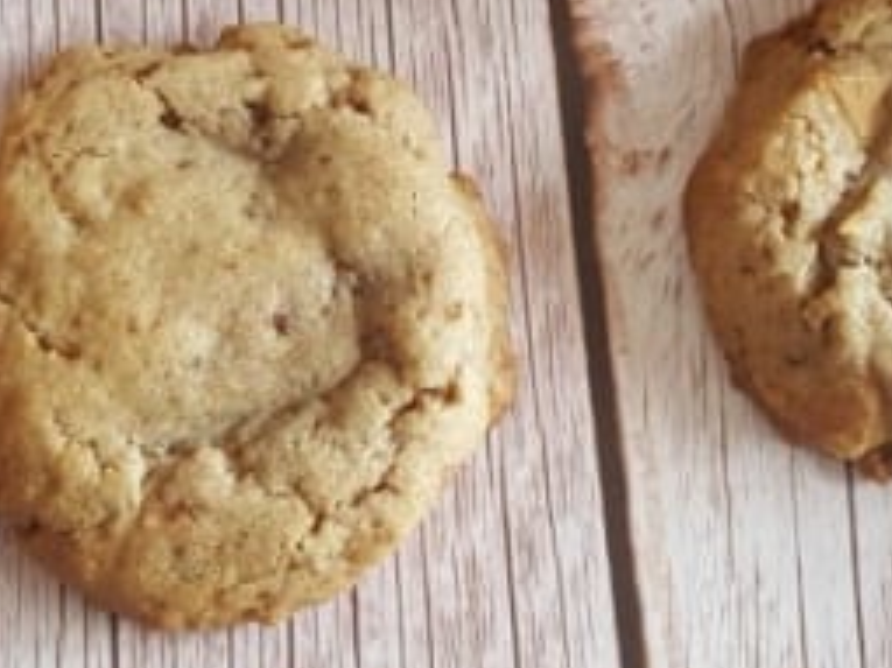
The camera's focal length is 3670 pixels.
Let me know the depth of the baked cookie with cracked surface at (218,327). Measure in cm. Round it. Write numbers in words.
forty-four centimetres
